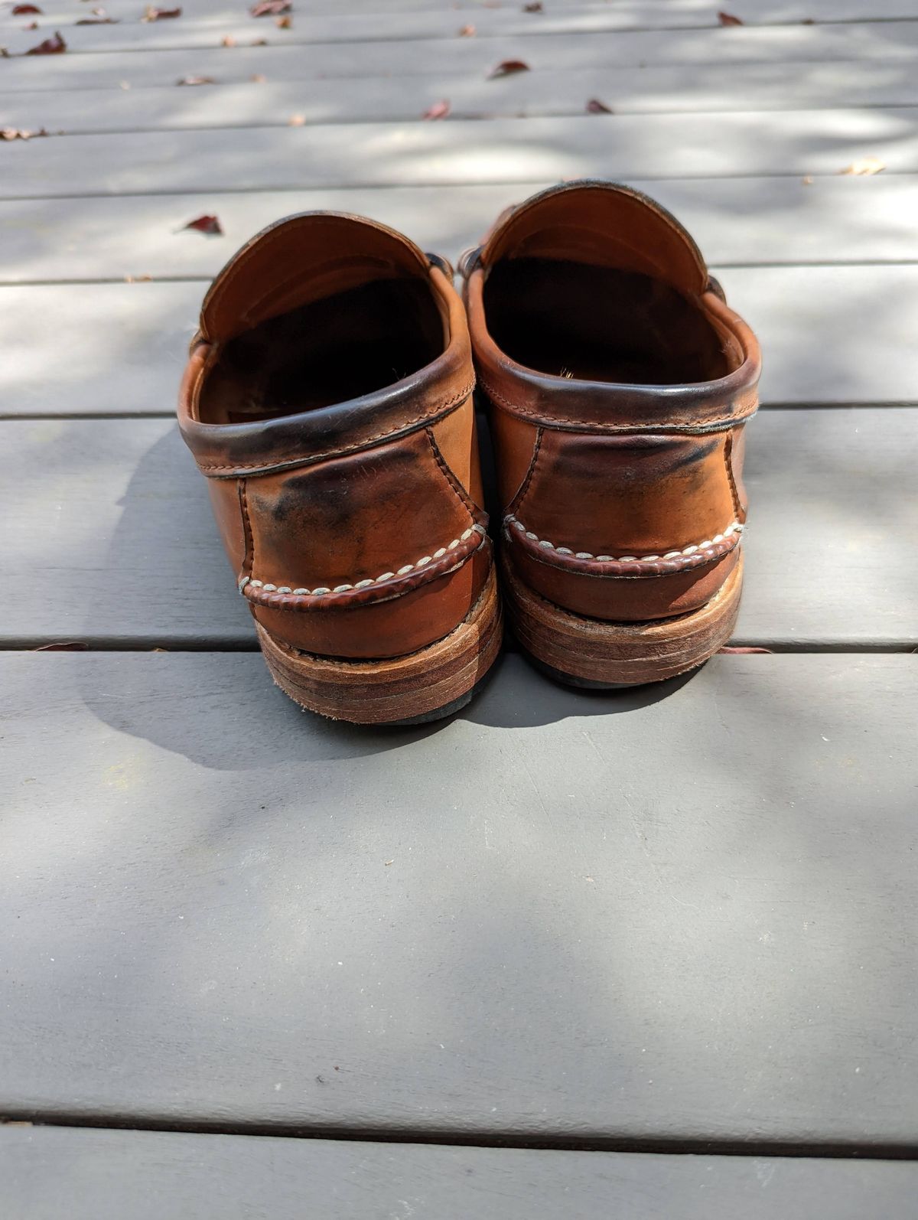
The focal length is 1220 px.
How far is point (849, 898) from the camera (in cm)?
34.8
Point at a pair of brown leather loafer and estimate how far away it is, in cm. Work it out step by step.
Position in the image: (404, 450)
Endpoints: (199, 465), (740, 435)
Size in pixels = sqrt((740 - 199)^2 + (465 - 435)^2) = 542 px
Physical size: about 16.8 cm
Distance = focal length * physical size / size in pixels = 1220 * 16.8 / 542 = 37.8 cm
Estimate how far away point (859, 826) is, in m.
0.363
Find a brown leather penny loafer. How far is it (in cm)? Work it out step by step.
Position in the image: (346, 468)
Endpoints: (299, 216), (398, 721)
Size in pixels = sqrt((398 - 299)^2 + (721 - 216)^2) = 515 px
Physical size: about 15.7 cm
Distance = focal length * physical size / size in pixels = 1220 * 15.7 / 515 = 37.2 cm
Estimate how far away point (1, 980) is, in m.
0.344
